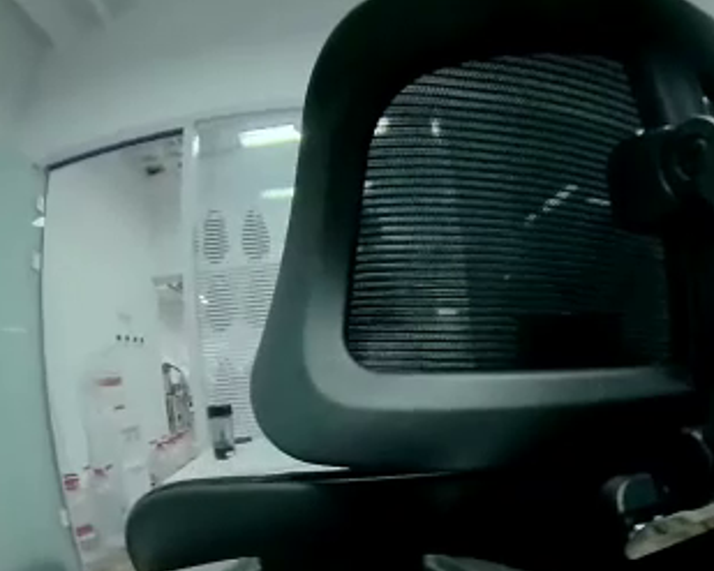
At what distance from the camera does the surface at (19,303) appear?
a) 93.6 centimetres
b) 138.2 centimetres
b
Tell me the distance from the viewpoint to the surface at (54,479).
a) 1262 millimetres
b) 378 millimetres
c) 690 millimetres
a
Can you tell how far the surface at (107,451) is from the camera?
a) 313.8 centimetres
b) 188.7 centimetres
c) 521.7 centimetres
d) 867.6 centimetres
b
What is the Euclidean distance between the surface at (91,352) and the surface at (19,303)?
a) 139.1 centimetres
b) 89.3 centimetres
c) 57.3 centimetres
b
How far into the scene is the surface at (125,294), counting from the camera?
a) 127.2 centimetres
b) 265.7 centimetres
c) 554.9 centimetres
b
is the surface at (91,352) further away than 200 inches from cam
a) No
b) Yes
a
